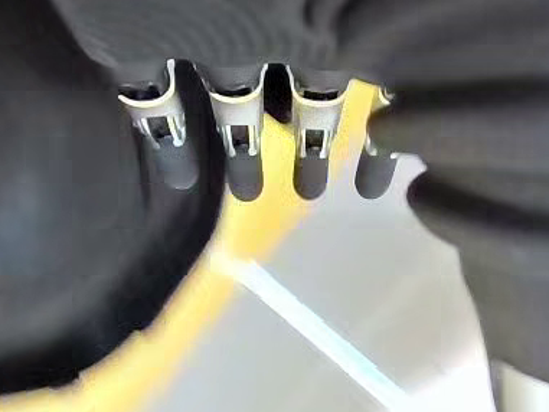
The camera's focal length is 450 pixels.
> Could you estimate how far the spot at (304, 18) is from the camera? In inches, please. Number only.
2.7
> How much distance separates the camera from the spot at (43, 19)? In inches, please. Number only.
7.1
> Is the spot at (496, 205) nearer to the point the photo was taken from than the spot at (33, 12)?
yes
